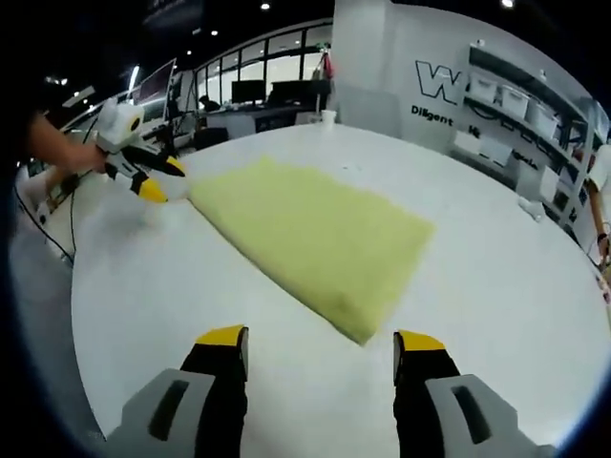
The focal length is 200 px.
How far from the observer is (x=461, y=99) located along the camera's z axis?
43.14 inches

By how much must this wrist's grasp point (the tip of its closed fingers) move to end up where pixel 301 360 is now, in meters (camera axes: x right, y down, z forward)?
(-0.023, 0.036, 0.004)

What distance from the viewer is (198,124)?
335.7 cm

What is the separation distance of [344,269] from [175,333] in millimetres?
176

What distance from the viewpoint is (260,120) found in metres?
1.848

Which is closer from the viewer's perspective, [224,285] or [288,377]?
[288,377]

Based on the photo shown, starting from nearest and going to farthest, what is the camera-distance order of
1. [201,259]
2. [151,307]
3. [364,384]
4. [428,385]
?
[428,385] < [364,384] < [151,307] < [201,259]

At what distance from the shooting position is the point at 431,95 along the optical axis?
1.649 m

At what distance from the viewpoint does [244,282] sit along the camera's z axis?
7.27 inches

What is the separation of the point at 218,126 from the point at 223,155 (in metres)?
2.315

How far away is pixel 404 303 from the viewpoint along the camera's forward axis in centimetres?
17.5

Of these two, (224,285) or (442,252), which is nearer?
(224,285)

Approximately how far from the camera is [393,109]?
1.048m

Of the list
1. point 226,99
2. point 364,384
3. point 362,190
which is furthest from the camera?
point 226,99

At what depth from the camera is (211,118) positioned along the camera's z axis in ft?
7.013

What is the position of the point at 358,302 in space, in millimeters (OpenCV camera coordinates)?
(36, 57, 169)

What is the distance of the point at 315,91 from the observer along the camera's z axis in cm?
204.2

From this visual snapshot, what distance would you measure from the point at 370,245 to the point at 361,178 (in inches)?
8.03

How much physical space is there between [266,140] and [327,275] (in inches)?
22.72

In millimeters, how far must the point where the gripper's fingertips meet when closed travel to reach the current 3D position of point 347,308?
40

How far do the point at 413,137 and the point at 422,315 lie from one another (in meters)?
2.562

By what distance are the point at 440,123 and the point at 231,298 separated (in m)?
2.620

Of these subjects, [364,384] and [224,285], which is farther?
[224,285]

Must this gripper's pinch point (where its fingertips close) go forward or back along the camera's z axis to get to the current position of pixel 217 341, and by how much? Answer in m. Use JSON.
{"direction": "back", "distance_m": 0.045}

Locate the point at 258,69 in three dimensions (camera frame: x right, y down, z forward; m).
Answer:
(-1.312, -3.763, 3.166)

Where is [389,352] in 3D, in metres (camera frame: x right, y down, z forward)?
(0.058, 0.093, 0.138)

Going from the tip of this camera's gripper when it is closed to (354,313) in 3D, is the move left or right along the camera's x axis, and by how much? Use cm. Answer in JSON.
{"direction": "right", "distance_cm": 2.0}
